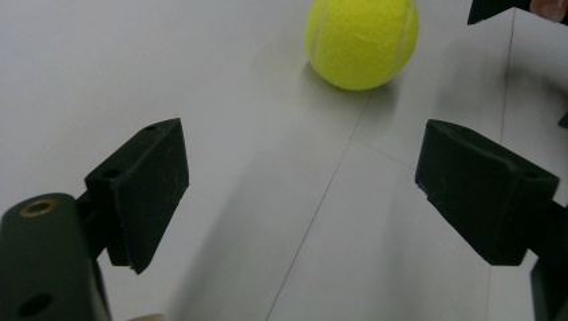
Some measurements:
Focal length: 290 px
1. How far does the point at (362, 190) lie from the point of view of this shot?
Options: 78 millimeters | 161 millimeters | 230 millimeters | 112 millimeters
161 millimeters
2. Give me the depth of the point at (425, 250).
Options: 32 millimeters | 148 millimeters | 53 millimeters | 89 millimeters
148 millimeters
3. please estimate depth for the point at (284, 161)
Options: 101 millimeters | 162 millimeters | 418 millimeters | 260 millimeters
162 millimeters
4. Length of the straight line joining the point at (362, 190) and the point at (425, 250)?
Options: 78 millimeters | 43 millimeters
43 millimeters
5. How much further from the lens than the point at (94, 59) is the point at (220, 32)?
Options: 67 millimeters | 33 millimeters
33 millimeters
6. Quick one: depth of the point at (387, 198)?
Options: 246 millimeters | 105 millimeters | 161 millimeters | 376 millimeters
161 millimeters
